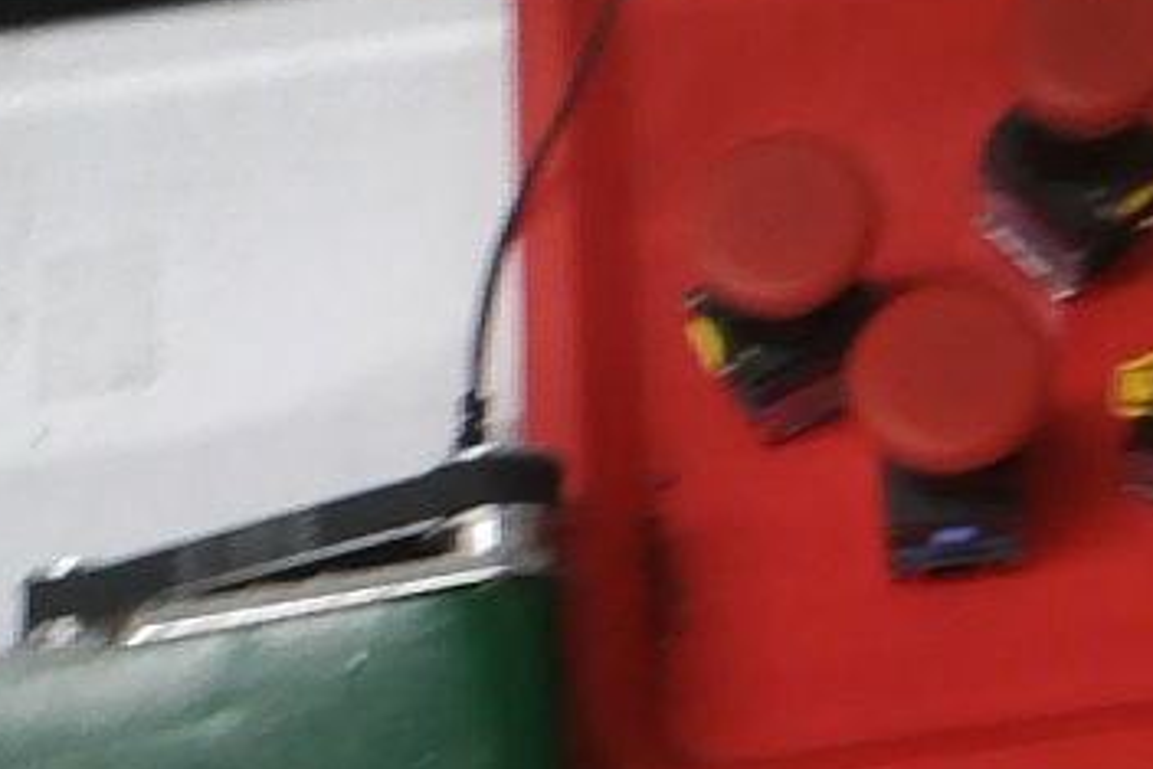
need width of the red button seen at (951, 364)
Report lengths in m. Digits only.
0.037

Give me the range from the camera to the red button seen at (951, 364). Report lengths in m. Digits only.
0.297

